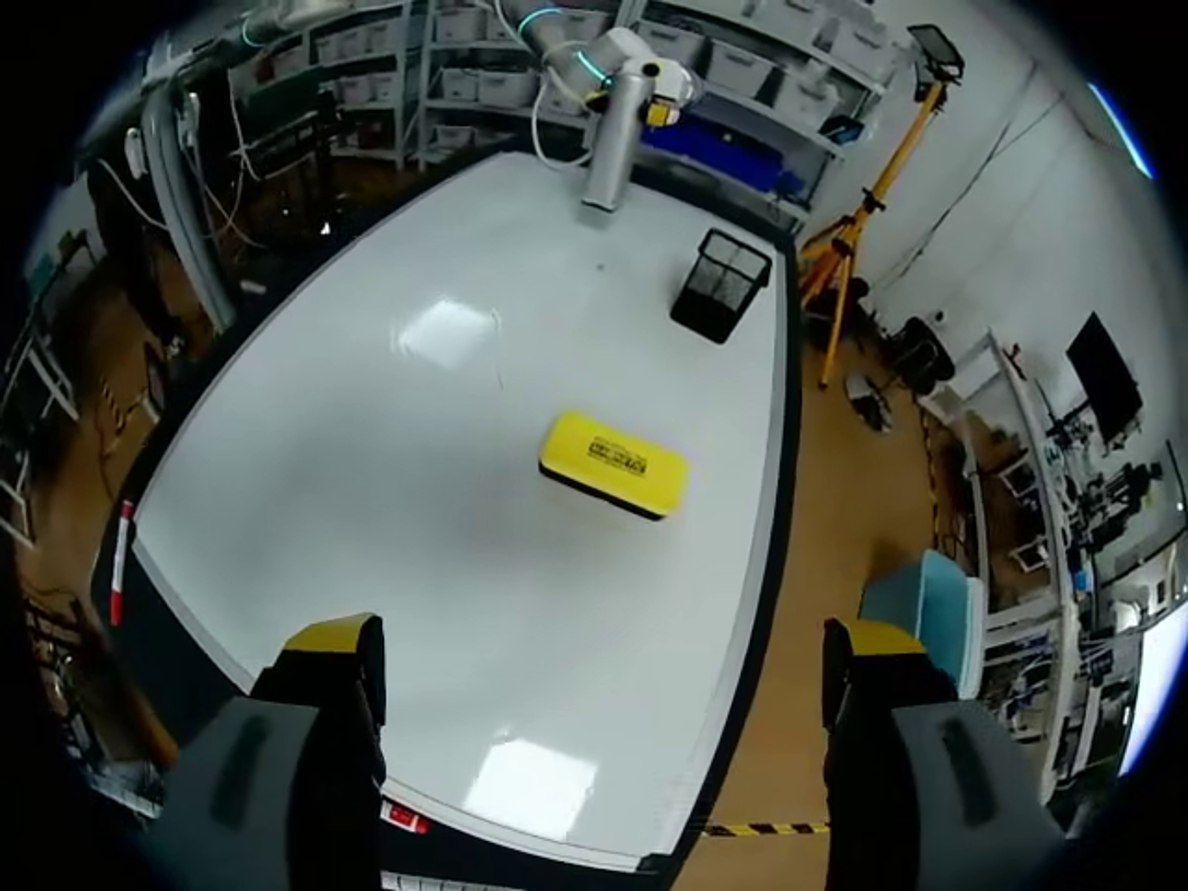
1. Distance from the pen cup at (x=723, y=283) to the eraser at (x=613, y=466) (metres)?
0.231
2. distance from camera to the whiteboard (metres)?
0.354
3. please estimate depth for the probe
Answer in metres.
0.366
4. how far is the probe at (x=611, y=156) from the whiteboard at (x=466, y=335) in real life
Answer in metres.
0.276
